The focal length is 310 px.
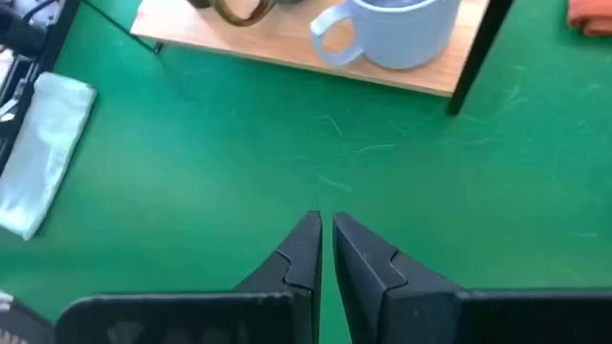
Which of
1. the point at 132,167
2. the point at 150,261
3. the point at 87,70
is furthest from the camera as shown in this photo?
the point at 87,70

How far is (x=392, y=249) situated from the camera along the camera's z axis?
0.076 meters

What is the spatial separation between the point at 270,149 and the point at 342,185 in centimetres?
9.5

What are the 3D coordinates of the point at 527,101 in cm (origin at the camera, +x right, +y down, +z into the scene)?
(20.5, -6.5, 28.6)

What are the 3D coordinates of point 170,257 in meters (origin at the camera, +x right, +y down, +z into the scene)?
(-0.163, 0.103, 0.374)

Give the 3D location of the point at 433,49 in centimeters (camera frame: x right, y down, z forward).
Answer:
(10.4, -10.0, 25.2)

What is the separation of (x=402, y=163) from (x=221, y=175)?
0.675 feet

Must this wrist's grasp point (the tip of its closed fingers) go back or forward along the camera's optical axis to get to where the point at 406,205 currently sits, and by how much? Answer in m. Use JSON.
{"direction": "forward", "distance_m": 0.191}

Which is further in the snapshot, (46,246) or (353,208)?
(46,246)

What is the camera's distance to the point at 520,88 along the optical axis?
0.290 meters

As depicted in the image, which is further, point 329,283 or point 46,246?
point 46,246

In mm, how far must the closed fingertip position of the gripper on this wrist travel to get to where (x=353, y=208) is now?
211

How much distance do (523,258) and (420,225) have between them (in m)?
0.086

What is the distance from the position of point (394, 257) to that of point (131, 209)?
1.368ft

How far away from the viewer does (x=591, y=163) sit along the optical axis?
262 mm

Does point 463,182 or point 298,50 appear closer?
point 463,182

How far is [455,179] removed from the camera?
0.291 meters

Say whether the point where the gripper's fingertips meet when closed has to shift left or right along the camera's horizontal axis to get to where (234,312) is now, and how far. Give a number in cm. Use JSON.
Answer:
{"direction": "left", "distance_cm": 1.8}

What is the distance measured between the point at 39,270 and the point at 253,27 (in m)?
0.451

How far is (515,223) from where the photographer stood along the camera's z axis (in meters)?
0.270

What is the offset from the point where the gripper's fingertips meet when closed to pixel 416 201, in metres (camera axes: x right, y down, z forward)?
(0.095, 0.009, 0.189)

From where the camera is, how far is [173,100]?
0.418 meters

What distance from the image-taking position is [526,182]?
0.273 meters

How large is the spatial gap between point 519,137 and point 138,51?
499mm

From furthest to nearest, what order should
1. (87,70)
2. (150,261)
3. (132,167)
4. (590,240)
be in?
(87,70) → (132,167) → (150,261) → (590,240)

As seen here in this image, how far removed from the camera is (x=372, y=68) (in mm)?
290

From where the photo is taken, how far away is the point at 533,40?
29.4cm
